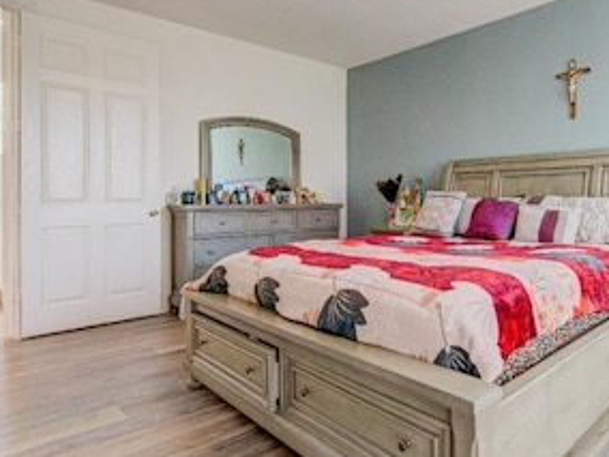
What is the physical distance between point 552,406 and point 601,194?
6.81 ft

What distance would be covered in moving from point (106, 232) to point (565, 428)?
372 centimetres

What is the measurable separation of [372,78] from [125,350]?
11.7ft

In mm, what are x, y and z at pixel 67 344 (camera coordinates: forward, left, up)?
(3874, 1527, -770)

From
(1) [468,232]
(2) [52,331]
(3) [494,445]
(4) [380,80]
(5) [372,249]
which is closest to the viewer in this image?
(3) [494,445]

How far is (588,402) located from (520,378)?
594mm

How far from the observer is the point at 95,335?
4.05 meters

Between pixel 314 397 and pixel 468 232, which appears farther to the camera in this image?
pixel 468 232

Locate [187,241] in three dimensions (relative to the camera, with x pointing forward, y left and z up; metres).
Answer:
(4.31, 0.86, -0.07)

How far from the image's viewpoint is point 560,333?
1.72 m

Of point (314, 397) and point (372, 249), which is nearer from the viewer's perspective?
point (314, 397)

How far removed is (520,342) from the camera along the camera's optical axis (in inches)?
59.1

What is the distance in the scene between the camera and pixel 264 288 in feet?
7.48

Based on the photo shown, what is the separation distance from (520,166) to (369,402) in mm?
2681

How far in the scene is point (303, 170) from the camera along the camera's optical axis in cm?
530

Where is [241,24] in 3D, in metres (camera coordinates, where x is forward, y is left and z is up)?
(4.36, 0.48, 1.89)

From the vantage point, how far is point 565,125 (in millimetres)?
3245

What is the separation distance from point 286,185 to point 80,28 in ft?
7.35

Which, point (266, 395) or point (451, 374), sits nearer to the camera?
point (451, 374)

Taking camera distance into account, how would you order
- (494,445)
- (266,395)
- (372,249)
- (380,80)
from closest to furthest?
(494,445) → (266,395) → (372,249) → (380,80)

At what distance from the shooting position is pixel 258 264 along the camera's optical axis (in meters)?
2.42

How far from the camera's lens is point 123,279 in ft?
14.4

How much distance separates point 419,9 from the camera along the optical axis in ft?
11.9
